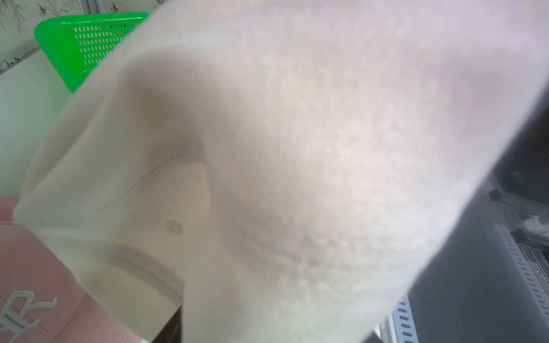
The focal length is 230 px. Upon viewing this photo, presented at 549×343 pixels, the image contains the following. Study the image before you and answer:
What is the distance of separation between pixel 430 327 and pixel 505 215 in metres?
0.474

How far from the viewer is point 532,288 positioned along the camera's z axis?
54.3cm

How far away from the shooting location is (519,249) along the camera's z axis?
1.994 feet

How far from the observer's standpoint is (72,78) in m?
0.371

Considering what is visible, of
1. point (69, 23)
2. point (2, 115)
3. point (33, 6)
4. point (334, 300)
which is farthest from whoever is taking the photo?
point (33, 6)

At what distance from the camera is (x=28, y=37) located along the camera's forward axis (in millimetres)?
516

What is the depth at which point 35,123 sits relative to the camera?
1.344 ft

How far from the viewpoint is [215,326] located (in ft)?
0.174

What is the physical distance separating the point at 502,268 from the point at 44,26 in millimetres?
1055

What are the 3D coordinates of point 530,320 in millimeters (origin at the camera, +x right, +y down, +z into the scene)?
(518, 283, 491)

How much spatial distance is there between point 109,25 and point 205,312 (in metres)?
0.652

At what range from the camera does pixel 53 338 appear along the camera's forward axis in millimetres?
234

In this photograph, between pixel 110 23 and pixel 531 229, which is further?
pixel 531 229

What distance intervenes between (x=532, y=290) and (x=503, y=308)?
121mm

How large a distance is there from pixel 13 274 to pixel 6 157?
25.8 centimetres

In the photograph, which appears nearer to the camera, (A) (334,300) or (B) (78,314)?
(A) (334,300)

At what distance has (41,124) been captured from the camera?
1.352ft

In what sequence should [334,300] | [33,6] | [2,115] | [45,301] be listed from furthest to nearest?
[33,6], [2,115], [45,301], [334,300]

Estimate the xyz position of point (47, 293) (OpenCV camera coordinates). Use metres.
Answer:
(-0.232, 0.116, 0.233)

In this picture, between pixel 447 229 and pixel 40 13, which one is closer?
pixel 447 229

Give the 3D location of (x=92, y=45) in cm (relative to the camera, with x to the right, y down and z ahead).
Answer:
(-39.5, -25.5, 49.3)

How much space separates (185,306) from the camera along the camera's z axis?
0.198ft

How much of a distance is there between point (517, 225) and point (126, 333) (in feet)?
3.048
